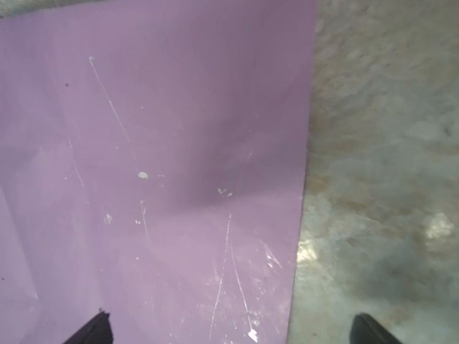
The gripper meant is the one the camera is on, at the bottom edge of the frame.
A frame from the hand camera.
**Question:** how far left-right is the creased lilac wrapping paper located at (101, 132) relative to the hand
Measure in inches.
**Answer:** 2.9 inches to the left

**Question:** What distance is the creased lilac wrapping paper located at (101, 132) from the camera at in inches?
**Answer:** 5.3 inches

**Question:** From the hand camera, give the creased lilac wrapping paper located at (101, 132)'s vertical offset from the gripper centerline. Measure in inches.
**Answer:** 2.0 inches up

